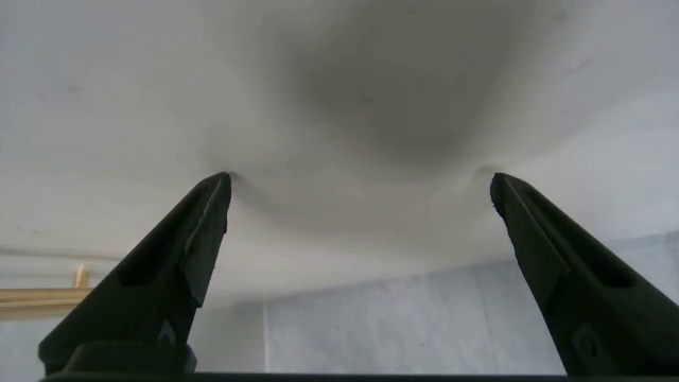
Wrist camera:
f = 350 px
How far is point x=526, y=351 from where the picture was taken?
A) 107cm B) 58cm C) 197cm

B

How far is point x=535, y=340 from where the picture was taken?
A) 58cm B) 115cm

A

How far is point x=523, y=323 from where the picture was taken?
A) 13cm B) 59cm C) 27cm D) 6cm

B

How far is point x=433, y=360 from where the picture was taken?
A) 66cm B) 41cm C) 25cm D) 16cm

A

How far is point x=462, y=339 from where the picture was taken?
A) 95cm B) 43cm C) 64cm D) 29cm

C

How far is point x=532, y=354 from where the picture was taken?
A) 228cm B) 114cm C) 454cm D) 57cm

D

